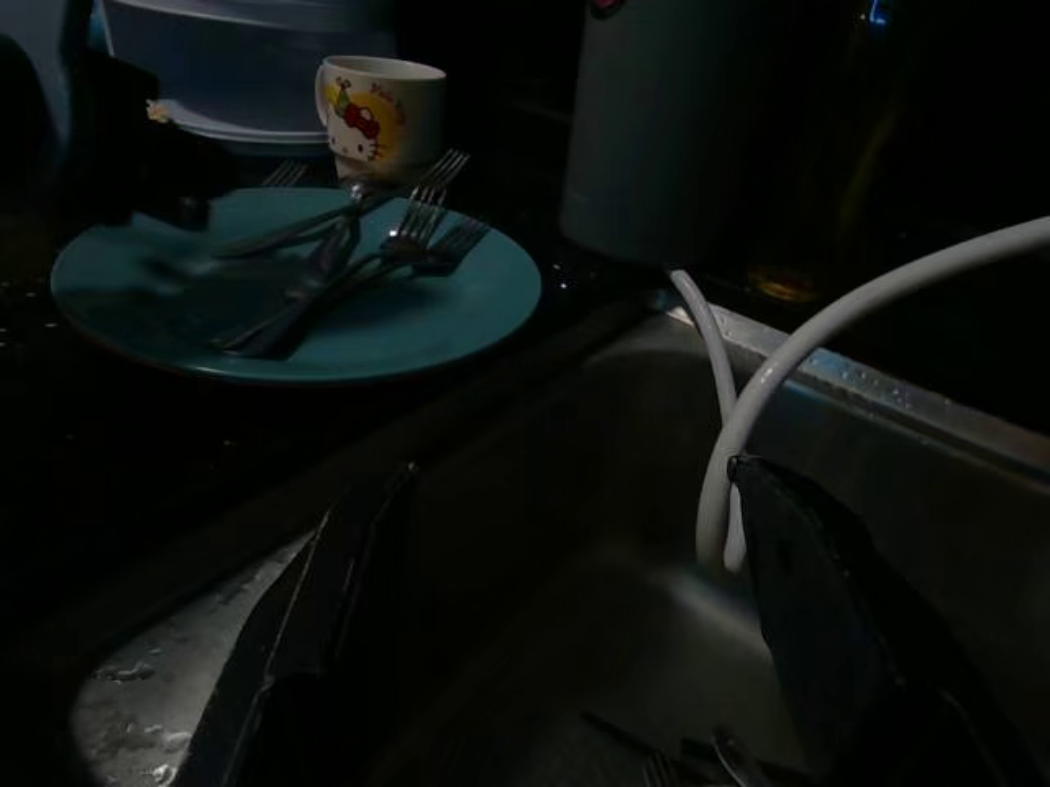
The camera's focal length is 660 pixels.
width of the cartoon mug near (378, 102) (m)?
0.086m
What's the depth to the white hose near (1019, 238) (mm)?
246mm
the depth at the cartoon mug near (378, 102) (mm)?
436mm
